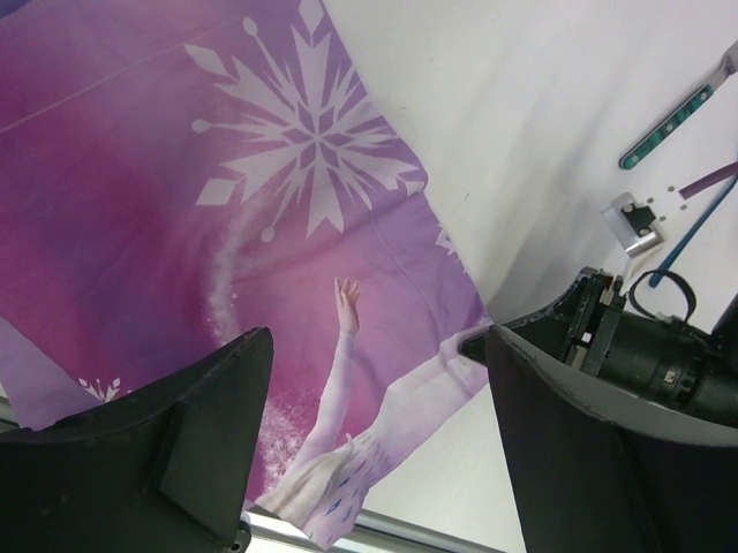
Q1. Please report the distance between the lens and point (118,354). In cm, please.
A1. approx. 27.9cm

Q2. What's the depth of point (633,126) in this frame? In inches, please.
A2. approx. 15.9in

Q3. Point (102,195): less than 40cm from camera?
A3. yes

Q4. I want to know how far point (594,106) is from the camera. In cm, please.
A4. approx. 38.7cm

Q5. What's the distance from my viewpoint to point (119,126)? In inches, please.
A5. approx. 10.4in

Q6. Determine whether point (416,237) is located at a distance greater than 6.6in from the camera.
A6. yes

